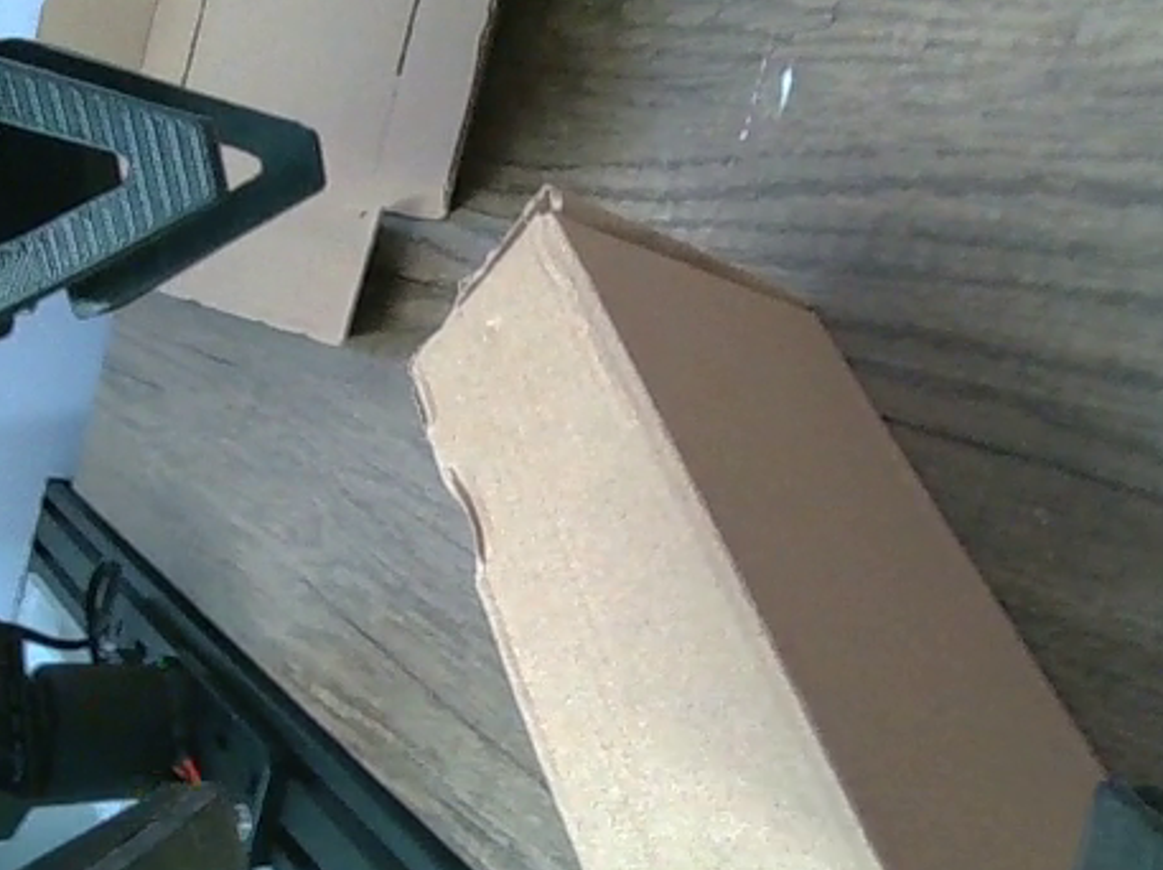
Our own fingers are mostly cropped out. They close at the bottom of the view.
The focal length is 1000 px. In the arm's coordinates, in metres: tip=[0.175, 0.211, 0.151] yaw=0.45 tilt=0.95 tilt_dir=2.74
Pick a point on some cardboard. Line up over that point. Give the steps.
Cardboard: at (820, 772)
Spot straight below the gripper: (1063, 785)
Error right in the image ≈ -0.014 m
Error up in the image ≈ 0.003 m
Image right, in the arm's axes = (cos(yaw), sin(yaw)) = (cos(0.45), sin(0.45)) = (0.900, 0.435)
Image up, in the arm's axes = (-sin(yaw), cos(yaw)) = (-0.435, 0.900)
Move = error right × image right + error up × image up = -0.014 × (0.900, 0.435) + 0.003 × (-0.435, 0.900) = (-0.014, -0.003) m
Target = tip + move = (0.175, 0.211) + (-0.014, -0.003) = (0.161, 0.208) m
Distance to move = √((-0.014)² + (-0.003)²) = 0.014 m
Lined up before the move (within 0.02 m)? 0.014 < 0.02, so yes
